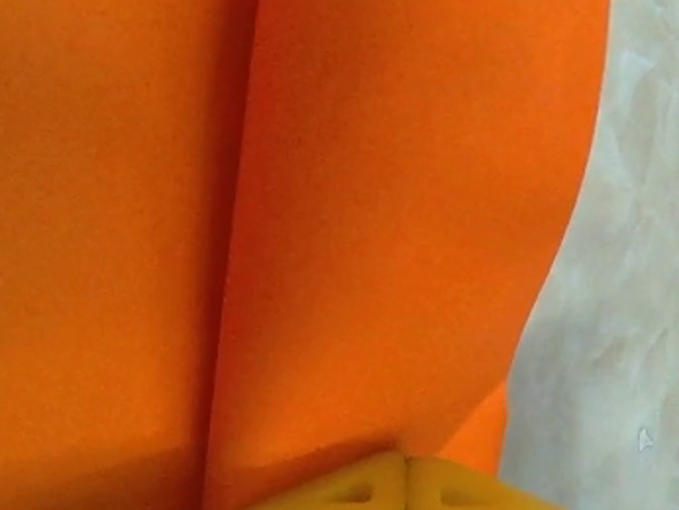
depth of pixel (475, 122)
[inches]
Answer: 3.3
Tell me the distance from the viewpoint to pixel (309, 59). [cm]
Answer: 7.4
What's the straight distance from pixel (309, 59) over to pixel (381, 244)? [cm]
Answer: 2.1
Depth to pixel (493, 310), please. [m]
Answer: 0.097
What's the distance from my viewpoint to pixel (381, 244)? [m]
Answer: 0.082
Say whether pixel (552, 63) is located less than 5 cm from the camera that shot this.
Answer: no
